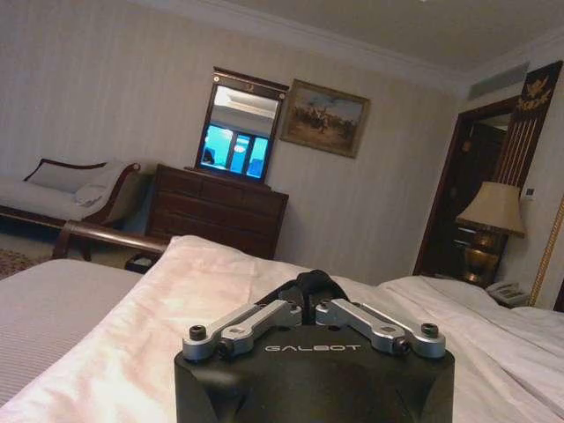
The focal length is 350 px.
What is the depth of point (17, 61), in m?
3.066
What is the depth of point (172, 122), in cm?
325.3
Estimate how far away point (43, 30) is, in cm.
305.9
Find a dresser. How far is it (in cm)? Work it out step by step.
Location: (230, 211)
Edge pixels: (153, 199), (280, 223)
Span in the image = √((280 - 153)² + (223 - 199)²) = 129 px
True span ≈ 108.1 cm
Depth = focal length × true span / span in the image = 350 × 108.1 / 129 = 293.3 cm
